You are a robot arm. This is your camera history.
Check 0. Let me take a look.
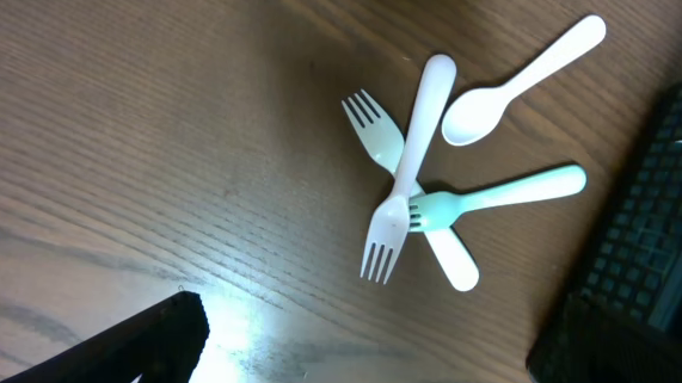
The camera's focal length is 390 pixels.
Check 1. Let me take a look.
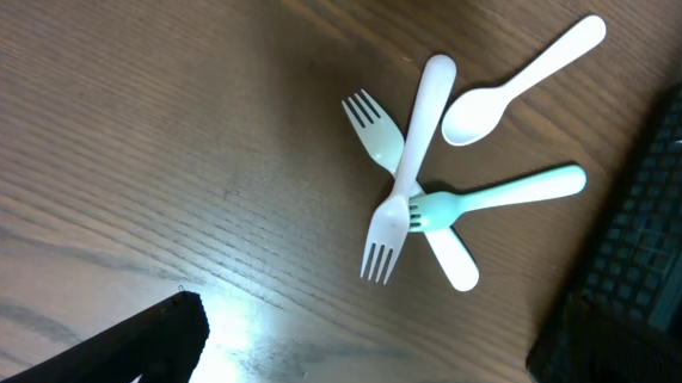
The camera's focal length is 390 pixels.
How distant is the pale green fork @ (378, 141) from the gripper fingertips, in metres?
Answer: Close to 0.175 meters.
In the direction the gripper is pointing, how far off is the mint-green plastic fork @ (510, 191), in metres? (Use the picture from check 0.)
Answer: 0.182 meters from the fingertips.
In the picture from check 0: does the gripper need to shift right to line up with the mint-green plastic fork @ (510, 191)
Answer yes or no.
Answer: Yes.
